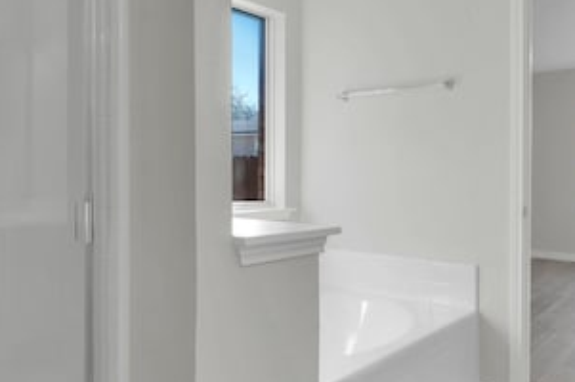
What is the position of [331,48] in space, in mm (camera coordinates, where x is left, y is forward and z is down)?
(-244, 3368, -866)

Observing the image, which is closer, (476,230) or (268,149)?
(476,230)

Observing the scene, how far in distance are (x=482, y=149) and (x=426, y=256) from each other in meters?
0.62

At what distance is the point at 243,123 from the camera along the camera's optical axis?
3.28 m

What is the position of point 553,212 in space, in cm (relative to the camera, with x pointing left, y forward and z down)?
(-323, 745, 25)

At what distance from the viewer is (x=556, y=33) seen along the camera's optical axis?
5417 millimetres

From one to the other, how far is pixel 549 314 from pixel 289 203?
2.45 metres

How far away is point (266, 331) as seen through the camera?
4.57 feet

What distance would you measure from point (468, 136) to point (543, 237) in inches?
206

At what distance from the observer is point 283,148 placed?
3.42 m

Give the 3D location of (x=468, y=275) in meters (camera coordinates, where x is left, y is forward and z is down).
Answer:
(-0.86, 2.88, 0.41)

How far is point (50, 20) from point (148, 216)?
1.77ft

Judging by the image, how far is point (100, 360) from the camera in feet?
4.35

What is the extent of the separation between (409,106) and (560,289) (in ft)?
11.1

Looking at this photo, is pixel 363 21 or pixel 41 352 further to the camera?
pixel 363 21

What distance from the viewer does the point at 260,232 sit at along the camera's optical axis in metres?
1.36

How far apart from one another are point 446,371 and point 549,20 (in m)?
3.64

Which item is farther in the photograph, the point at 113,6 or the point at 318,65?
the point at 318,65

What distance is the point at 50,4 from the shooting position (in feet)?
4.12

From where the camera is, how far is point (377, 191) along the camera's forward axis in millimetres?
3225

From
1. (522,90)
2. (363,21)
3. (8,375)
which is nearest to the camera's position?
(8,375)

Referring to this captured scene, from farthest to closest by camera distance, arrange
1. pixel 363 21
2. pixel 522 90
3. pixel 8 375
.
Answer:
pixel 363 21 > pixel 522 90 > pixel 8 375

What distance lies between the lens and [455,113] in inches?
115
